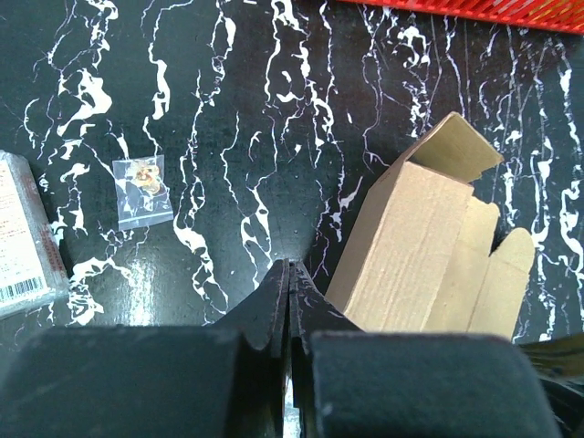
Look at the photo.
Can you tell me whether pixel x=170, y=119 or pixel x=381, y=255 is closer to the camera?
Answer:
Pixel x=381, y=255.
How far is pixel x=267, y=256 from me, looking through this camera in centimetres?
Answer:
About 30.3 centimetres.
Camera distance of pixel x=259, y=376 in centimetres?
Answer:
About 4.8 centimetres.
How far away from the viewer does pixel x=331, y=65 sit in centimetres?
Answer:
About 33.4 centimetres.
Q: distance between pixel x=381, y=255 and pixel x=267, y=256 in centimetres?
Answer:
About 11.0 centimetres.
